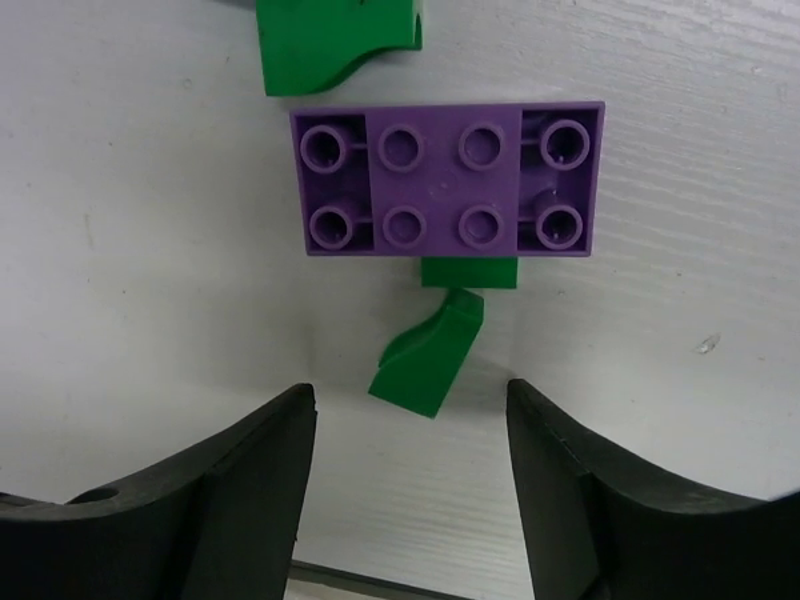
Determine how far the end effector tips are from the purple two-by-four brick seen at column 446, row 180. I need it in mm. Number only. 64
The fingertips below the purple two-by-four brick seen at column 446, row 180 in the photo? yes
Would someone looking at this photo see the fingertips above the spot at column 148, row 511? yes
